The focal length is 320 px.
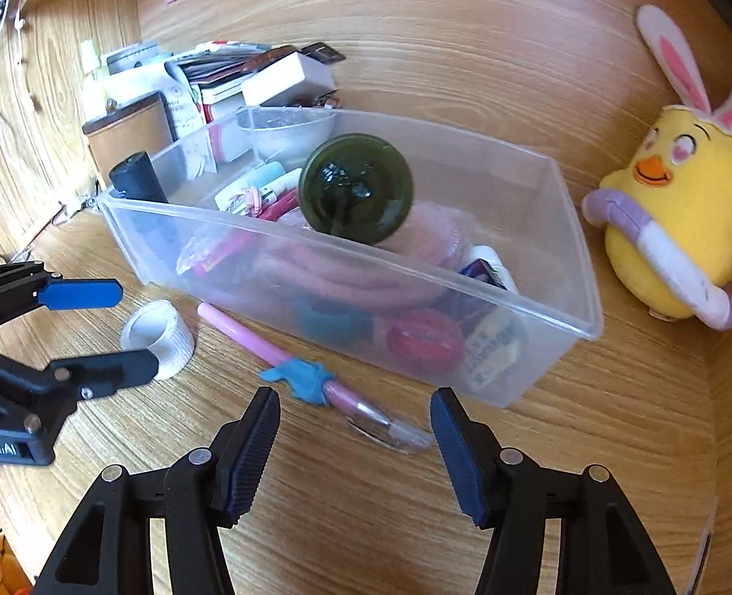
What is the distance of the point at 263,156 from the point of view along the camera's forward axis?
272mm

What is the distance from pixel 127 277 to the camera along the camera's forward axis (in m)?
0.20

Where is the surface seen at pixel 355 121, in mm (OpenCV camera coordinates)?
(-6, -135, 215)

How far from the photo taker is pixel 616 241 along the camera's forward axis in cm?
17.9

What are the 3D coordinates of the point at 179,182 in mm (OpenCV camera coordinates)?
(-136, -88, 193)

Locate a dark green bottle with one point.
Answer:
(357, 188)

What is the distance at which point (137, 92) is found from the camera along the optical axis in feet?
0.72

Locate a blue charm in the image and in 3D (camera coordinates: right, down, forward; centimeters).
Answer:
(303, 374), at (-2.9, 3.5, 14.0)

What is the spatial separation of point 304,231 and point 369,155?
1.37 inches

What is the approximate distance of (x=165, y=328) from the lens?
0.480ft

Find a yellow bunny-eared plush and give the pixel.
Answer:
(682, 243)

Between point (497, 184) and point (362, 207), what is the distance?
0.15 m

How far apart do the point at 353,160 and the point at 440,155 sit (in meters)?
0.14

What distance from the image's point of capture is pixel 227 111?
0.893ft

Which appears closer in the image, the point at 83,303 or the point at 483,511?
the point at 483,511

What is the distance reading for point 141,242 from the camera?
0.15 m

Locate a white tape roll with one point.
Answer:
[160,333]

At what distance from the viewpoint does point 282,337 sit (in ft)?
0.55

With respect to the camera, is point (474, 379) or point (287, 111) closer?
point (474, 379)

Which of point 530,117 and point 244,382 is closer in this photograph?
point 244,382

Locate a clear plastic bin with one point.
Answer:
(572, 305)

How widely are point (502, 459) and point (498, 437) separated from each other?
0.233 feet
